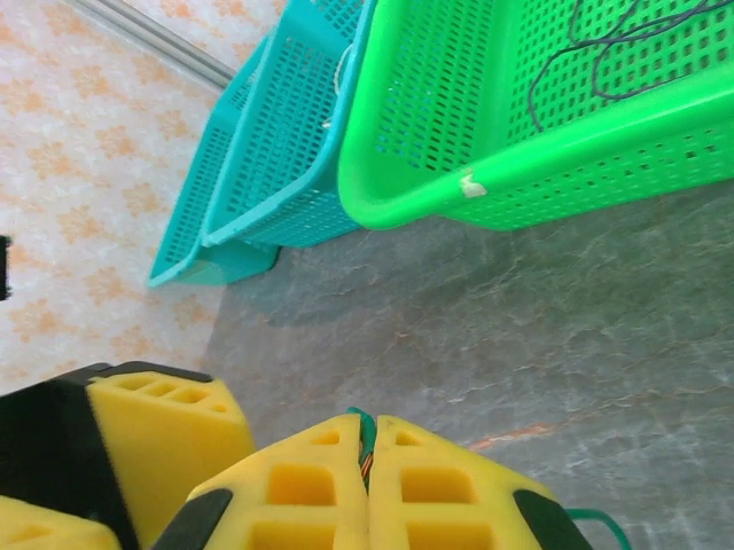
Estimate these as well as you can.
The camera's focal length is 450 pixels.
(1) depth from camera for the green basket at column 516, row 172
Report lengths in m.
Solution: Roughly 0.15 m.
(2) Is the point at column 685, row 142 less than 0.38 m away from where the picture was taken?
Solution: Yes
(3) Is the point at column 112, row 485 nearer the camera than the point at column 696, row 345, or is it the reverse?
Solution: The point at column 112, row 485 is closest.
(4) Quick sanity check: the point at column 249, row 119 more than 0.9 m out from the camera?
Solution: No
(5) Say which is nearer to the lens: the point at column 582, row 276 or the point at column 25, row 505.
Solution: The point at column 25, row 505 is nearer.
(6) Estimate, in the real 3D scene, the distance from the green basket at column 516, row 172 to the point at column 249, row 119. Report lengths in m.
Solution: It comes to 0.43 m.
(7) How far away does the point at column 218, row 471 sit from the point where this was shot in m?
Solution: Approximately 0.13 m.
